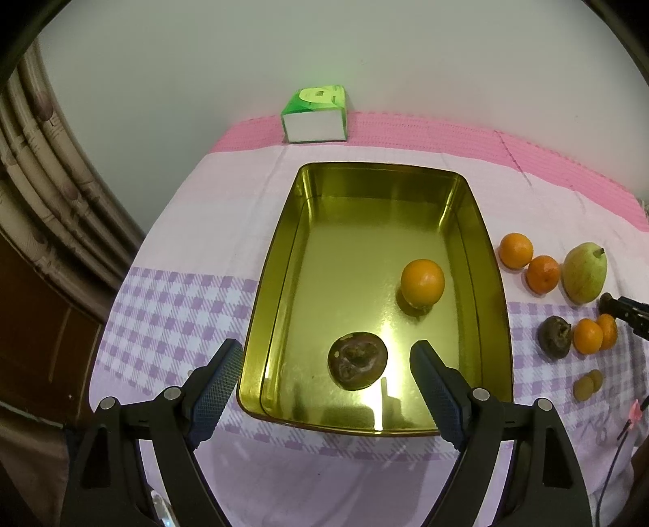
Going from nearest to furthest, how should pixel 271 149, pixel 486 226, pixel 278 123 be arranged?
pixel 486 226
pixel 271 149
pixel 278 123

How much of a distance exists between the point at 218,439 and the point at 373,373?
132mm

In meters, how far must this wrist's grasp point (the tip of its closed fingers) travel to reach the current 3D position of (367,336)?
0.048

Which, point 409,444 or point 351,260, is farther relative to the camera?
point 351,260

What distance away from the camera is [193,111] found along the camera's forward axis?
41.9cm

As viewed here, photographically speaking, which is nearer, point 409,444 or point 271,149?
point 409,444

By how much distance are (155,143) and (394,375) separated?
2.431 feet

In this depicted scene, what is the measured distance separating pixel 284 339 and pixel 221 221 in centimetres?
16.7

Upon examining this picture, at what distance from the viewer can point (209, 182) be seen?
325mm

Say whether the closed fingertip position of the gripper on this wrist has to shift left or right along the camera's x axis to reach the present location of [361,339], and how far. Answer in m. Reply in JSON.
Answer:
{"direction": "right", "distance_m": 0.026}

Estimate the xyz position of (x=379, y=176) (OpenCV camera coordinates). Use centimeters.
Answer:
(5.6, -10.1, 23.9)

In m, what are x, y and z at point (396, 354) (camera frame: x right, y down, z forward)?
(0.055, 0.062, 0.179)

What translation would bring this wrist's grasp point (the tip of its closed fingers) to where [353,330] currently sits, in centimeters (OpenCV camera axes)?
(2.3, 0.9, 6.3)

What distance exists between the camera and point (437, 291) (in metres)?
0.173

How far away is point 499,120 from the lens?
333mm

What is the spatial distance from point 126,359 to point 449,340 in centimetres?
31.3

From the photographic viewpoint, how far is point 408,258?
223 millimetres

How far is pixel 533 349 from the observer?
15.9 cm

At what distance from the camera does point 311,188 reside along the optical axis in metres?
0.260

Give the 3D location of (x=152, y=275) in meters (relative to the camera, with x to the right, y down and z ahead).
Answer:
(-0.202, 0.001, 0.244)

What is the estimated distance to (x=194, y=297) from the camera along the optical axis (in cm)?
22.2

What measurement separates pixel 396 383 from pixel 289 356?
8.5 cm

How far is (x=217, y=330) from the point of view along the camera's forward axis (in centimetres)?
20.1

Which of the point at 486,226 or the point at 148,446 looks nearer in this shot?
the point at 148,446

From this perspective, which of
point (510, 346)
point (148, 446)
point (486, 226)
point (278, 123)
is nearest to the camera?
point (510, 346)

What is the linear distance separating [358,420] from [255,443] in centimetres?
7.9

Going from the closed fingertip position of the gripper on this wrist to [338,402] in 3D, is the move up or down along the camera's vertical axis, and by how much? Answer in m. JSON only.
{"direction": "down", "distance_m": 0.059}
